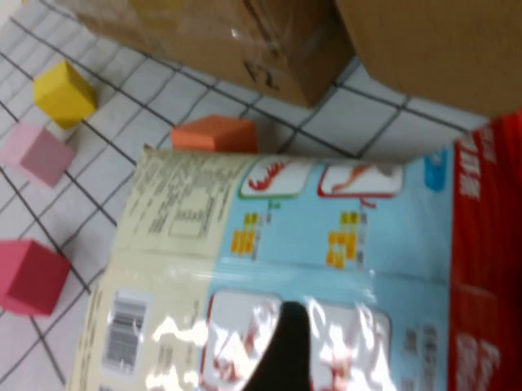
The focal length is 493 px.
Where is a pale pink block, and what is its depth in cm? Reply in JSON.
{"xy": [37, 155], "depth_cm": 35.6}
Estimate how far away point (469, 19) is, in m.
0.193
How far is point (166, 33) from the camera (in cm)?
32.2
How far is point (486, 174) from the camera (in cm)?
16.9
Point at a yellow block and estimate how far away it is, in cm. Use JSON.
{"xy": [65, 91], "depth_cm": 38.2}
